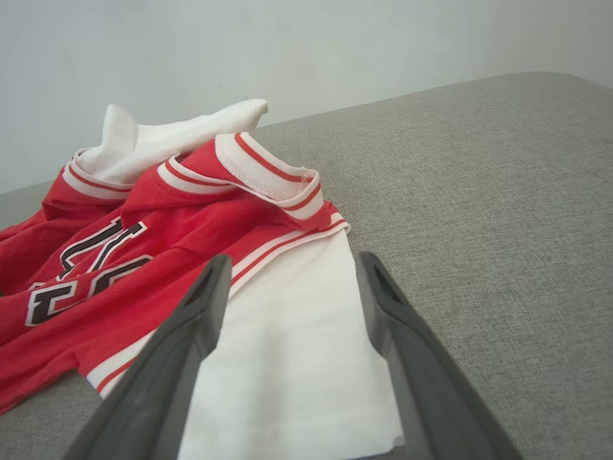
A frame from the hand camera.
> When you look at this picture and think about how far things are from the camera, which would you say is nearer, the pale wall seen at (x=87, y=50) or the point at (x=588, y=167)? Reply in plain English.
In the depth comparison of the pale wall seen at (x=87, y=50) and the point at (x=588, y=167), the closer one is the point at (x=588, y=167).
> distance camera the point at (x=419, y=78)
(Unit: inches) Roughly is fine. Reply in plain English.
The z-distance from the camera to the point at (x=419, y=78) is 20 in.
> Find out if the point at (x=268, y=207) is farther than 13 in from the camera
No
